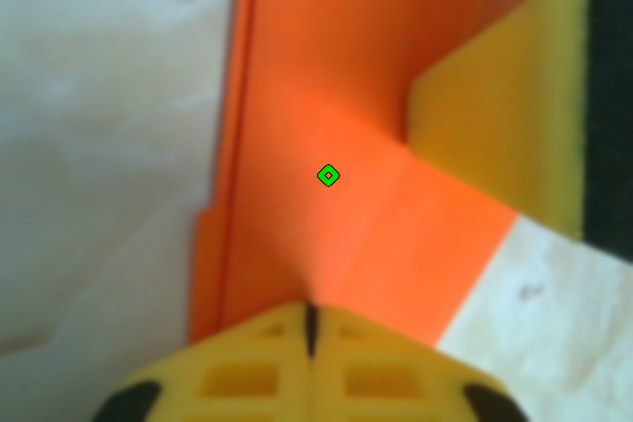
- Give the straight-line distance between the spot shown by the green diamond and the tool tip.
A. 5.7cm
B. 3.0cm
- B.
